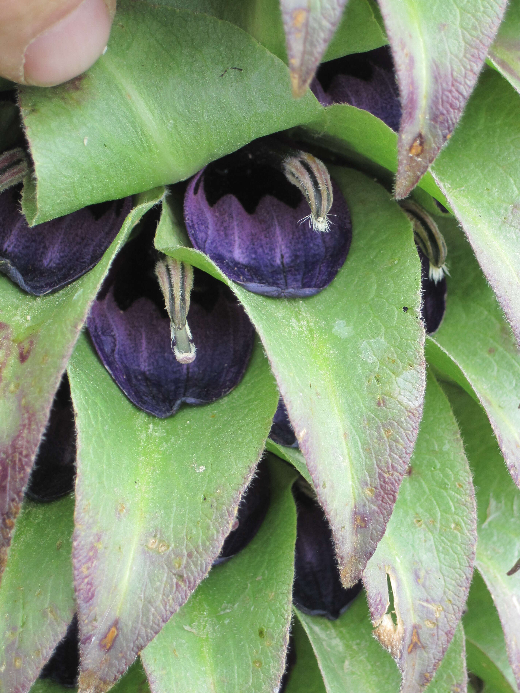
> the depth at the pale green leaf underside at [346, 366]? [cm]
roughly 13.6 cm
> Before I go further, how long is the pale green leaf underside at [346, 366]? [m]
roughly 0.054 m
